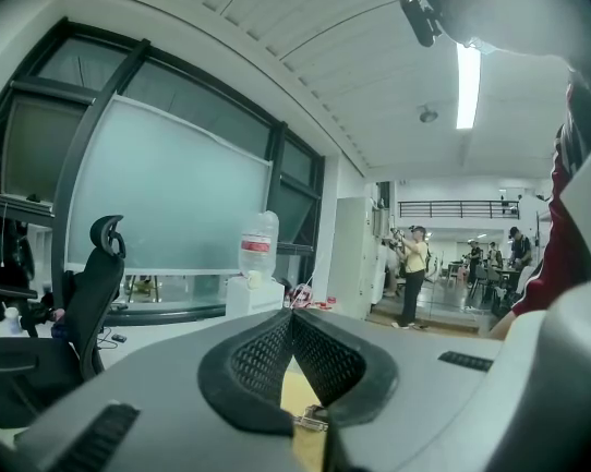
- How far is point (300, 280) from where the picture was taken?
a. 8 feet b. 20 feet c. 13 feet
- a
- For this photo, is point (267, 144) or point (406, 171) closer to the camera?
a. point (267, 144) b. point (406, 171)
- a
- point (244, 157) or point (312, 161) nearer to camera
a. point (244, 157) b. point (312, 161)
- a
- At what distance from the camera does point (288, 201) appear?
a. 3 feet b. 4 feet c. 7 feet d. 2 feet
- c
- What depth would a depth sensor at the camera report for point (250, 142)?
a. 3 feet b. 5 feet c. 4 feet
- b
